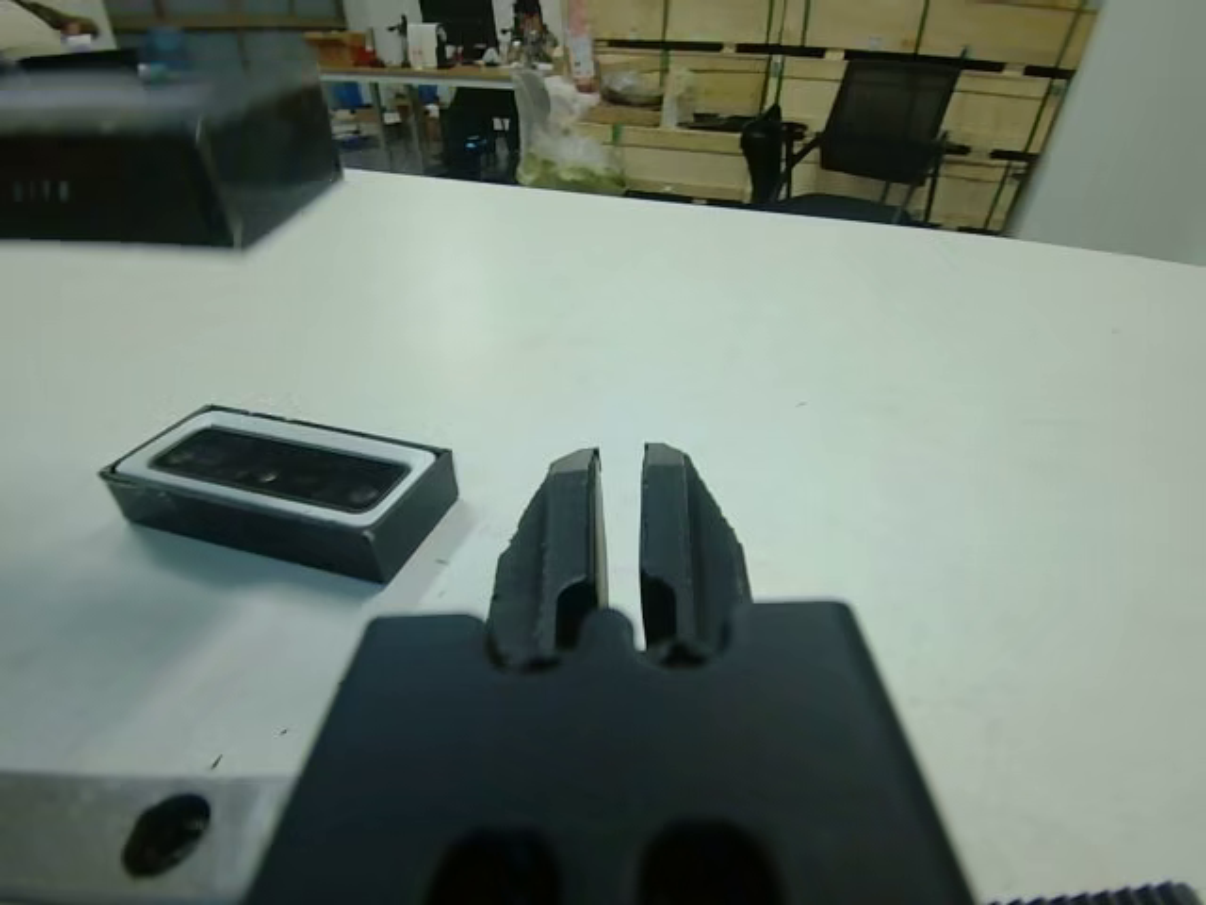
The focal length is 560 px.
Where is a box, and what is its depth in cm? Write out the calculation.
Position in the image: (298, 491)
Opposite edges: (118, 458), (438, 520)
Size in pixels = sqrt((438 - 118)**2 + (520 - 458)**2) = 326 px
Actual size ~ 11.0 cm
Distance from the camera = focal length * actual size / size in pixels = 560 * 11.0 / 326 = 18.9 cm
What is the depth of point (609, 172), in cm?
236.9
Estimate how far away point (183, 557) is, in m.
0.18
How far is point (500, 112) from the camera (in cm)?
321.4
